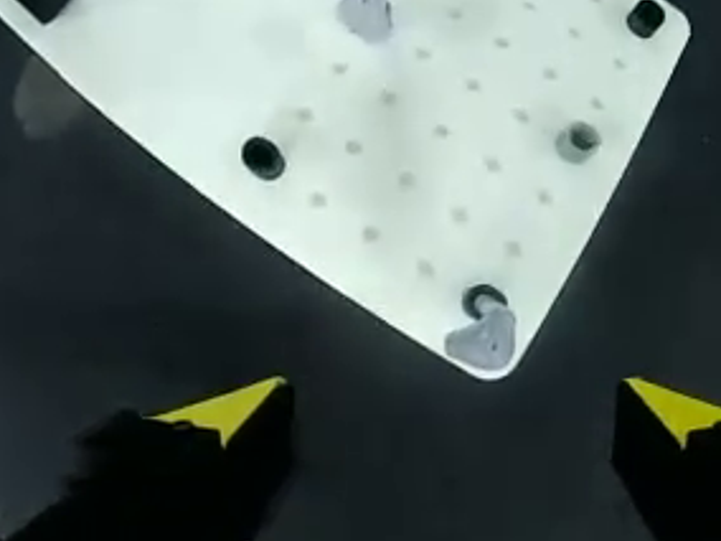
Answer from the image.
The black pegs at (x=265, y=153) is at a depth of 0.159 metres.
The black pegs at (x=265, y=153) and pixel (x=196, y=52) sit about 0.053 metres from each other.
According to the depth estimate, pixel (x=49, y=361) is 0.177 metres from the camera.
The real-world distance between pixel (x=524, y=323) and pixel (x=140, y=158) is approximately 0.141 metres.
